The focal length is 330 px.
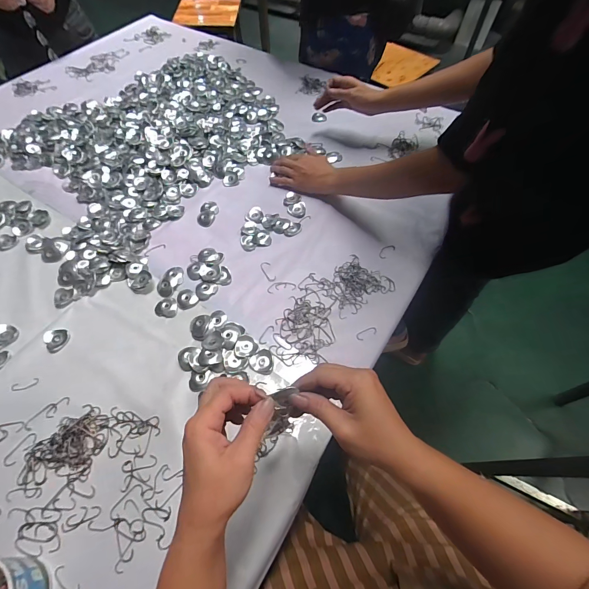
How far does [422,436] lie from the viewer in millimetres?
1256

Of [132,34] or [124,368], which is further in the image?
[132,34]

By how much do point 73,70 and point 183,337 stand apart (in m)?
0.950

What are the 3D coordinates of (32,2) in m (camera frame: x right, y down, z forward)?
(-0.697, -0.776, 0.883)

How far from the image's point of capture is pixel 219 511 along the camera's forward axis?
9.96 inches

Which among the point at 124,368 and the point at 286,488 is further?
the point at 124,368

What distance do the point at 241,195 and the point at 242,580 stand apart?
61.2 centimetres

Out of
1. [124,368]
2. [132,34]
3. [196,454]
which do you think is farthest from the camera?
[132,34]

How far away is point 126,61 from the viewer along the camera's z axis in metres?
0.972

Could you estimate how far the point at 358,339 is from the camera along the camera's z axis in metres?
0.519

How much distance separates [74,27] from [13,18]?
156 mm

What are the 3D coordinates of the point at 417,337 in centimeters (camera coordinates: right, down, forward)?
(45.9, 16.0, 124.3)

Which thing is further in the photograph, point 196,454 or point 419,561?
point 419,561

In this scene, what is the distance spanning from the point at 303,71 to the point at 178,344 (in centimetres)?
84.2

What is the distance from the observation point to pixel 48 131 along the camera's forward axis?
77.1 cm

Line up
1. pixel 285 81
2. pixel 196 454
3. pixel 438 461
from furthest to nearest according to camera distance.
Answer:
1. pixel 285 81
2. pixel 438 461
3. pixel 196 454

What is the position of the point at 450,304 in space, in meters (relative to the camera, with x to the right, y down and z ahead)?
(0.509, 0.033, 1.085)

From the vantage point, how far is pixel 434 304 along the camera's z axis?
113.8cm

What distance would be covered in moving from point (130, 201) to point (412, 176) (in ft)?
1.760

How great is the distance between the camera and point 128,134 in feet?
2.406

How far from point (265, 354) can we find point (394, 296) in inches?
9.22

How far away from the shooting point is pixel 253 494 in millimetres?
409

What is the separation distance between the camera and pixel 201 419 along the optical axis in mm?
280
